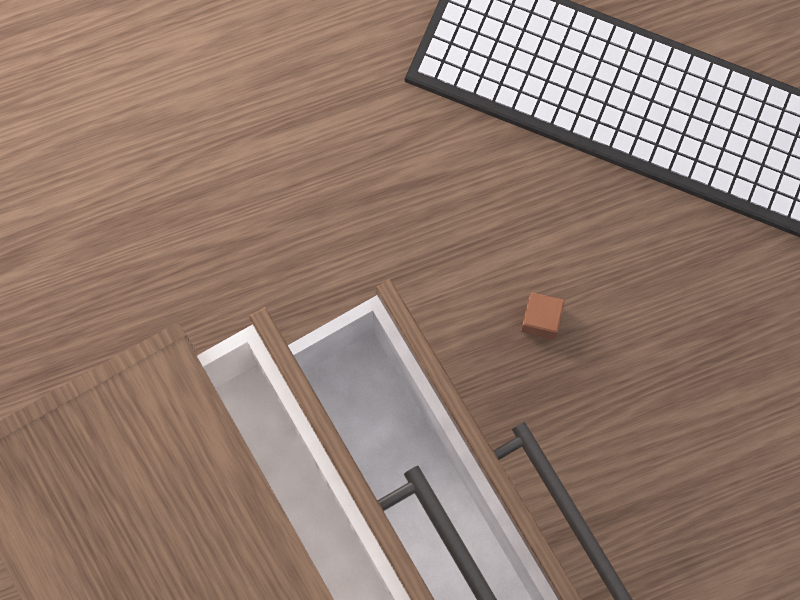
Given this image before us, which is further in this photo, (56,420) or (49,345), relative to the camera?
(49,345)

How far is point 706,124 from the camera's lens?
143.5cm

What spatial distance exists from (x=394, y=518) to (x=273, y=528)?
22.2 centimetres

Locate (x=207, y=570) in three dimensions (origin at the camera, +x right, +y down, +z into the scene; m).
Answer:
(-0.113, 0.159, 0.929)

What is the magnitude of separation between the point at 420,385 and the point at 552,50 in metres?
0.477

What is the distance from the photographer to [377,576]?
1030 millimetres

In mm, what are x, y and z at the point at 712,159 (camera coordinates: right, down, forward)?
(282, -127, 1427)

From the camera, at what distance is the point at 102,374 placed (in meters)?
0.956

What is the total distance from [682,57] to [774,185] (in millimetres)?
145

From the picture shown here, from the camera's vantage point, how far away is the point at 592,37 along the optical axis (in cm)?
145.4

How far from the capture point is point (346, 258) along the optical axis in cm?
142.3

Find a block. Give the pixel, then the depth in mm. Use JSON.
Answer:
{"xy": [542, 315], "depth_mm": 1379}

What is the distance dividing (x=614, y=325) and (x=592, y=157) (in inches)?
6.22

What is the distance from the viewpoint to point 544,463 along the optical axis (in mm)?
1103

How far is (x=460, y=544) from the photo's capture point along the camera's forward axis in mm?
986

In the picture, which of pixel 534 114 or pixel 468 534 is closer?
pixel 468 534

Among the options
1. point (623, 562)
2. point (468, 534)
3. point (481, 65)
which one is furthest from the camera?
point (481, 65)

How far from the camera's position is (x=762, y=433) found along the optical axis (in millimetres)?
1386
